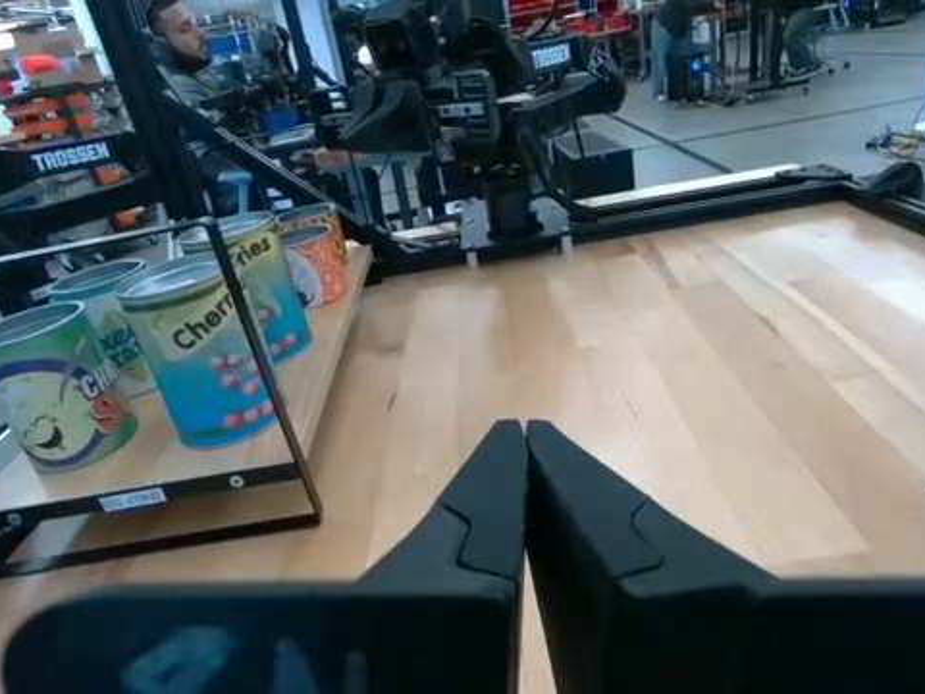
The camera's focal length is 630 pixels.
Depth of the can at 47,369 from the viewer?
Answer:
Approximately 0.35 m.
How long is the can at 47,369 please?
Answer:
Approximately 0.10 m.
